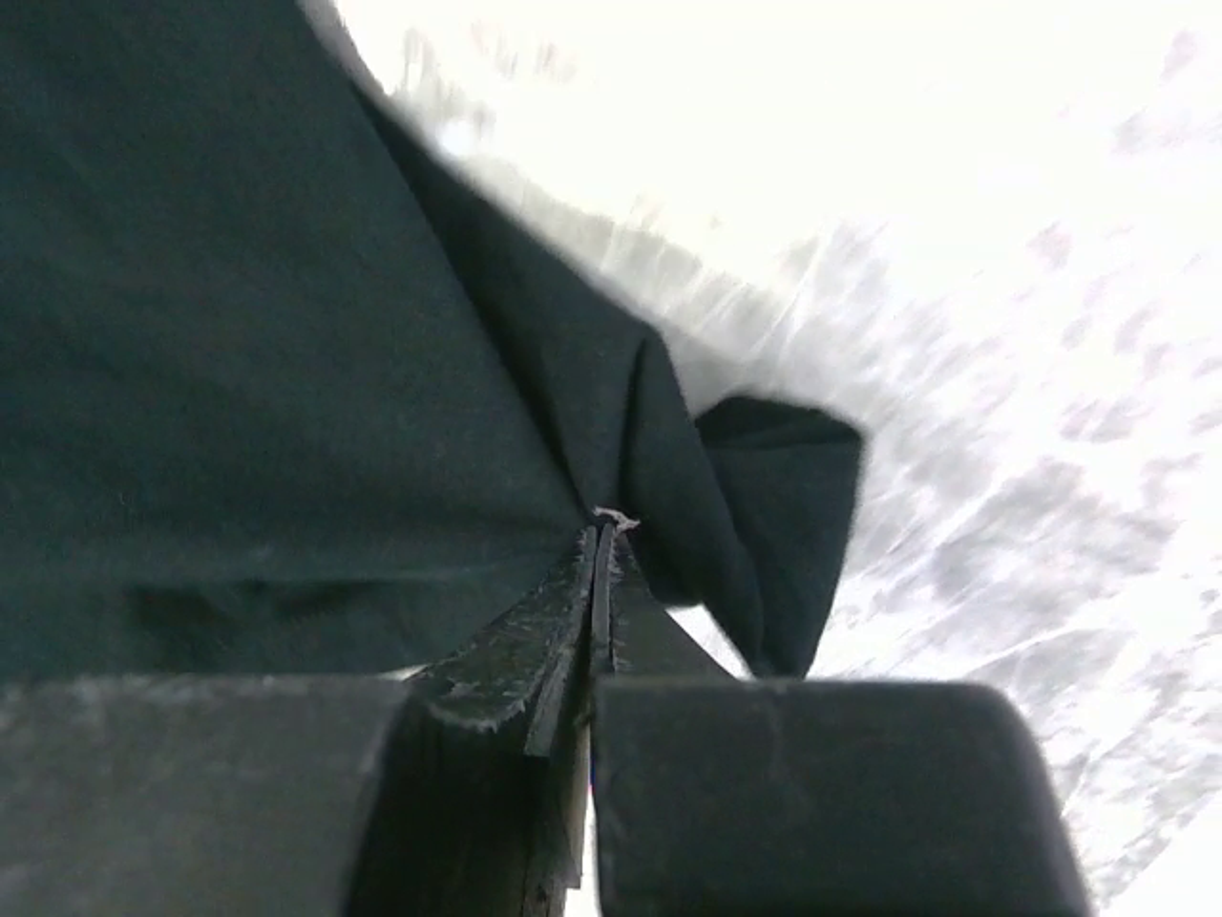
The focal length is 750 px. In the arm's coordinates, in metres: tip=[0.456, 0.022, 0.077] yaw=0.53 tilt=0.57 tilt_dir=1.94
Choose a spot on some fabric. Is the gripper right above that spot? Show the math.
Fabric: at (319, 411)
Going straight down, the gripper lands at: (588, 466)
Offset right in the picture ≈ -0.068 m
Offset up in the picture ≈ 0.015 m
Picture right, in the arm's axes = (cos(yaw), sin(yaw)) = (cos(0.53), sin(0.53)) = (0.863, 0.506)
Picture up, in the arm's axes = (-sin(yaw), cos(yaw)) = (-0.506, 0.863)
Move = offset right * picture right + offset up * picture up = -0.068 * (0.863, 0.506) + 0.015 * (-0.506, 0.863) = (-0.066, -0.021) m
Target = tip + move = (0.456, 0.022) + (-0.066, -0.021) = (0.390, 0.001) m
Distance to move = sqrt((-0.066)^2 + (-0.021)^2) = 0.069 m
Lined up (within 0.02 m)? 0.069 >= 0.02, so no
